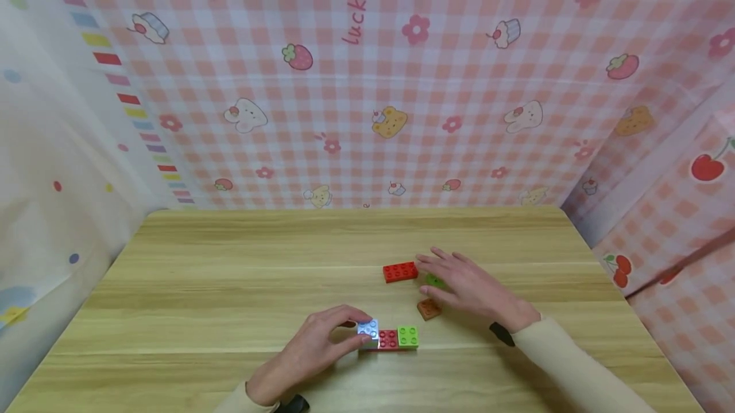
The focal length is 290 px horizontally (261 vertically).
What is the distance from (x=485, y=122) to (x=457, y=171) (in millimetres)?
127

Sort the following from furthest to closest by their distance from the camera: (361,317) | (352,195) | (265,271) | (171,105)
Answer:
(352,195) > (265,271) > (171,105) > (361,317)

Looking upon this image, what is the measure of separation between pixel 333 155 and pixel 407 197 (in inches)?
8.16

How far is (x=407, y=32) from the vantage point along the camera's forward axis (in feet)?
1.394

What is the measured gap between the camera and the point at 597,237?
658 mm

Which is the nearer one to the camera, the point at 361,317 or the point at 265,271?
the point at 361,317

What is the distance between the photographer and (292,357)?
37.2cm

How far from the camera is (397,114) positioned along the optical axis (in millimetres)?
526

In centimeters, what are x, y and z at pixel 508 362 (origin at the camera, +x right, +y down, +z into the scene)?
(22.1, 27.6, 45.8)

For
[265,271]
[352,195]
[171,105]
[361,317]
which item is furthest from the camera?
[352,195]

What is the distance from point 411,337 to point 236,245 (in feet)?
1.336

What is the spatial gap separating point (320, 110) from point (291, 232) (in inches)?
11.63

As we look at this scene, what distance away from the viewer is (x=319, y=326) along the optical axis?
389mm

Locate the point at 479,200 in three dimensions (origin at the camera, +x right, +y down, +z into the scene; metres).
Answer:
(0.264, -0.015, 0.695)

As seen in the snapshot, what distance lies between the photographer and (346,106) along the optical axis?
0.518 metres

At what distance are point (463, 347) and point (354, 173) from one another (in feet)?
1.375

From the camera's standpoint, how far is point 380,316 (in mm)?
508

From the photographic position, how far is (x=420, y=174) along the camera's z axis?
0.629m

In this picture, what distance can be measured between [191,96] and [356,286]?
469 mm

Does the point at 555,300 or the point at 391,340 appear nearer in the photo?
the point at 391,340

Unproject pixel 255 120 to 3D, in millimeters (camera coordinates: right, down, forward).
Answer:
(-209, -175, 525)

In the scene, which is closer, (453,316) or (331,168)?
(453,316)

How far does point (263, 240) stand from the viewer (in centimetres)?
62.2
